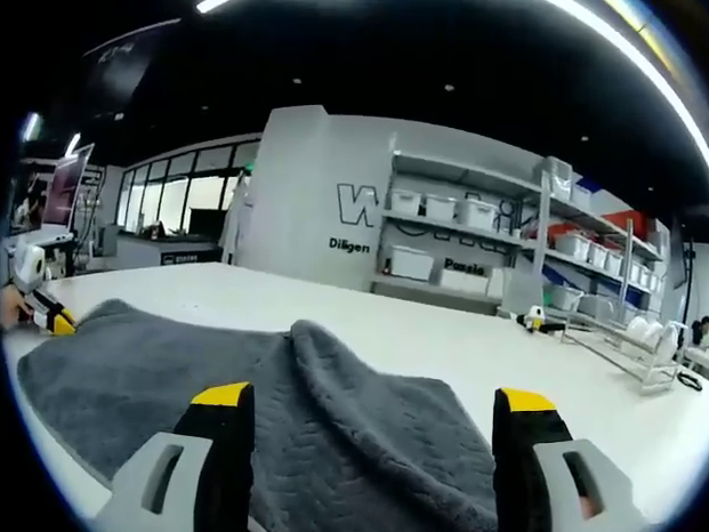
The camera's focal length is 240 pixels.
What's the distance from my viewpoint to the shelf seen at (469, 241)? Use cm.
The shelf seen at (469, 241) sits about 243.8 cm away.
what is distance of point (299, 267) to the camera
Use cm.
The camera is 275.7 cm from point (299, 267).
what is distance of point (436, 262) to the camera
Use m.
About 2.531 m.
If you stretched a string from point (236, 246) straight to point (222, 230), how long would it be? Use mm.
I'd say 1070 mm.
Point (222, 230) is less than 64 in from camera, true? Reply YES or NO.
NO.
